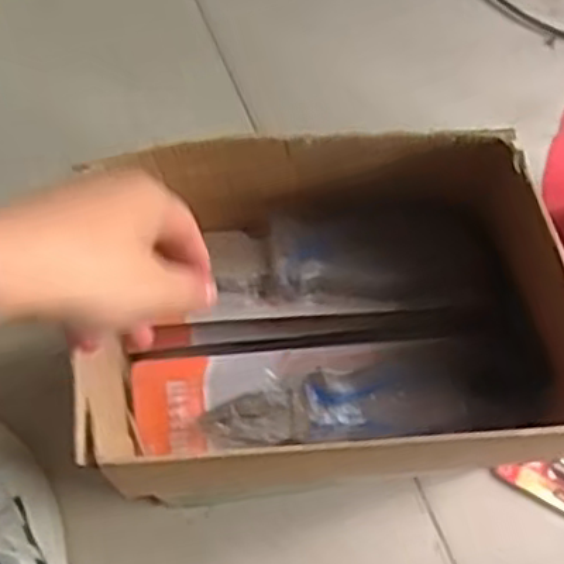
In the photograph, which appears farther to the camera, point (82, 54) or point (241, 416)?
point (82, 54)

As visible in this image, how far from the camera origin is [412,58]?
784 millimetres

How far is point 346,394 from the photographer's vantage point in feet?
1.82

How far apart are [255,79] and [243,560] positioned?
0.40m

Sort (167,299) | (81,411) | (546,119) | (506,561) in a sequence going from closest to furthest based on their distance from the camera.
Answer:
1. (167,299)
2. (81,411)
3. (506,561)
4. (546,119)

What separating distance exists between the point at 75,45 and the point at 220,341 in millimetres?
364

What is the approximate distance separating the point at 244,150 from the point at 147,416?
0.591 ft

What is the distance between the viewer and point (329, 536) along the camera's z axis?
2.197 feet

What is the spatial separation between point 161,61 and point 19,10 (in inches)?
5.55

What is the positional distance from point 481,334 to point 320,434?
11.8cm

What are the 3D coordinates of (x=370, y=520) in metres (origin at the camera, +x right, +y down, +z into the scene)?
(0.067, 0.182, 0.673)

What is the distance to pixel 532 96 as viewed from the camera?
30.14 inches

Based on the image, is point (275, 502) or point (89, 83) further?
point (89, 83)

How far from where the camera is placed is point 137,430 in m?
0.56

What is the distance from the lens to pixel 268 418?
552mm

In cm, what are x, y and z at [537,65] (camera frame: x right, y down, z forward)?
(22.6, -19.1, 77.5)

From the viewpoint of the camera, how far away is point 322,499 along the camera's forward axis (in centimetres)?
67.3

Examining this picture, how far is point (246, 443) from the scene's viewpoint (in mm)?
549

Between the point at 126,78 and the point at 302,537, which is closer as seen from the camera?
the point at 302,537

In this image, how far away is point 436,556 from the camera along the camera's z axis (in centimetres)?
67.0

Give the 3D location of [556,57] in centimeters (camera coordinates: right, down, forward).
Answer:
(24.3, -20.0, 78.0)

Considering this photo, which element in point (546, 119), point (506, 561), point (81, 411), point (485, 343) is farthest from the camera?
point (546, 119)

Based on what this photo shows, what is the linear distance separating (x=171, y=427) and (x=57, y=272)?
0.28 meters
